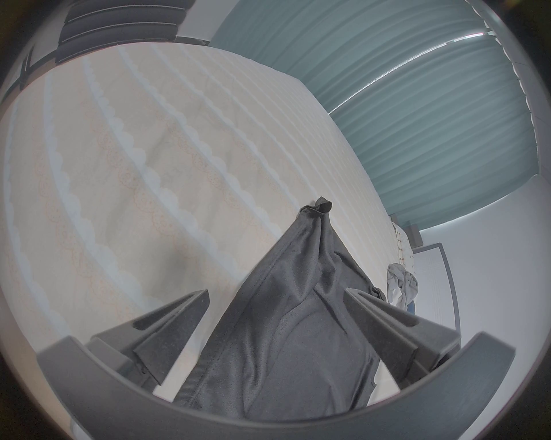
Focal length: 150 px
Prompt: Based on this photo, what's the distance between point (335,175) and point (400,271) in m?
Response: about 0.589 meters

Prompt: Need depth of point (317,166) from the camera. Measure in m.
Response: about 0.369 meters

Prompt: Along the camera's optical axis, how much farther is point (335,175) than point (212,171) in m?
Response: about 0.278 meters

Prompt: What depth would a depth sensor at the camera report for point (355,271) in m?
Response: about 0.309 meters

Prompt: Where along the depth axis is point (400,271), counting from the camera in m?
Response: about 0.566 meters

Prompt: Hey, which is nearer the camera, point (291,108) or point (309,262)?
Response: point (309,262)

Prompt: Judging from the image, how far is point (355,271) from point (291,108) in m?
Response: about 0.520 meters

